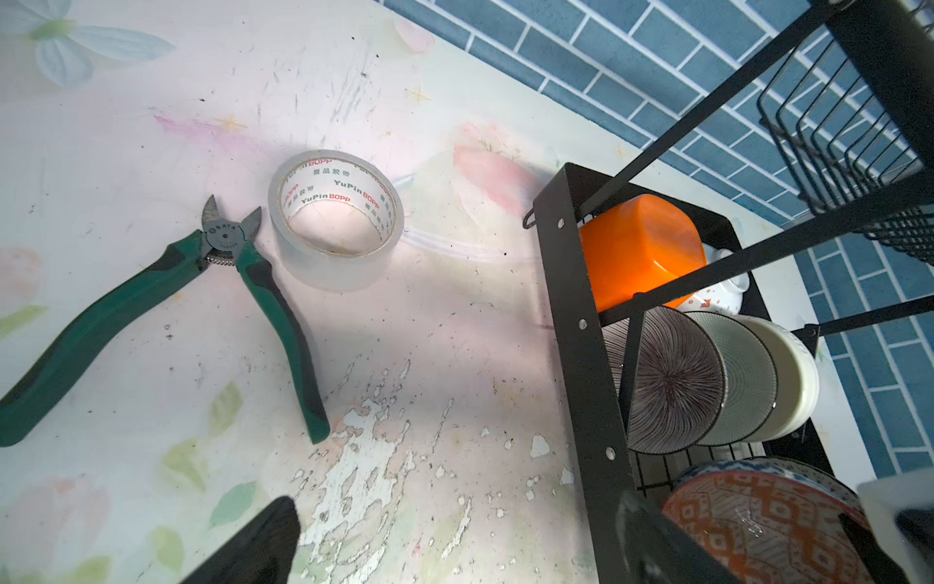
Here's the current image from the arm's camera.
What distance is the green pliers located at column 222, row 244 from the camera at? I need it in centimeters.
22.7 cm

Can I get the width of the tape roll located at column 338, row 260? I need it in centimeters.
9.0 cm

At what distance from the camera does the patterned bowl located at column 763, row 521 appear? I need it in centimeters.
24.2 cm

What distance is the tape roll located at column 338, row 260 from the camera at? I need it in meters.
0.224 m

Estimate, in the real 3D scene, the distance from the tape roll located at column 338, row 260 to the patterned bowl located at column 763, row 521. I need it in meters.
0.358 m

